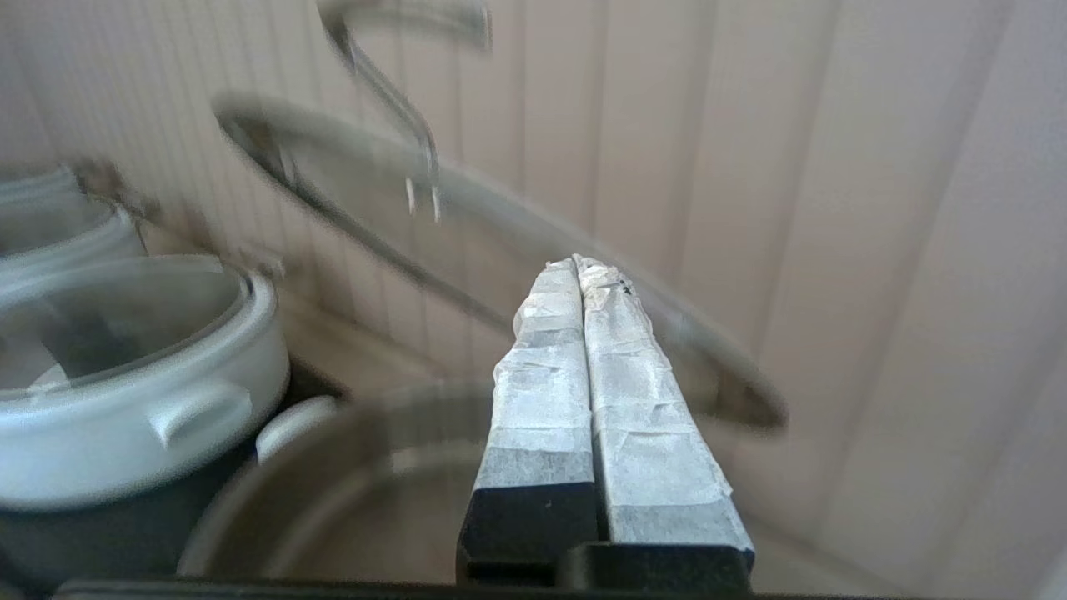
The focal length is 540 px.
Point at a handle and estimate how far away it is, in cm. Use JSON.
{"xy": [209, 409], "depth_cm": 52.4}
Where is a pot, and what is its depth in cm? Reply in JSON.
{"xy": [135, 427], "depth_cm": 49.0}
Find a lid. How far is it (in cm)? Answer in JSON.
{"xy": [102, 317], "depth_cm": 67.7}
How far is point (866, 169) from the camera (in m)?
0.309
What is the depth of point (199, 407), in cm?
50.2
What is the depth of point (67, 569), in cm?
44.9
